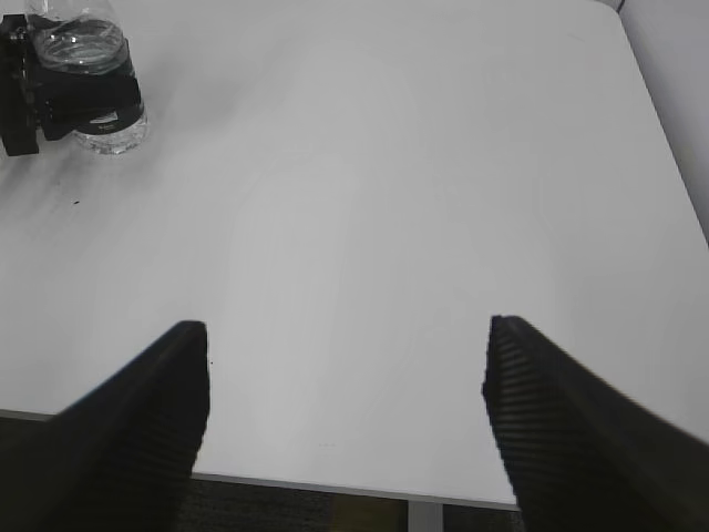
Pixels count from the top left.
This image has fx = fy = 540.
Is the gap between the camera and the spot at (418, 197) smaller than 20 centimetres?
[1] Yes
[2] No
[2]
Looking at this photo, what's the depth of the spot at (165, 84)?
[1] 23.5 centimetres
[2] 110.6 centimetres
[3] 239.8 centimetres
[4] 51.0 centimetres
[4]
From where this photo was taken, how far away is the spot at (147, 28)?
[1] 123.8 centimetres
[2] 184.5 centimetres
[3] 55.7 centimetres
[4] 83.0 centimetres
[3]
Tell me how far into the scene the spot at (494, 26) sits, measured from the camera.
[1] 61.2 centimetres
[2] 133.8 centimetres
[1]
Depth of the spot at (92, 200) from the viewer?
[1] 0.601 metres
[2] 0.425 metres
[2]
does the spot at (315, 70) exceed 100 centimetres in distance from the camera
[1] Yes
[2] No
[2]
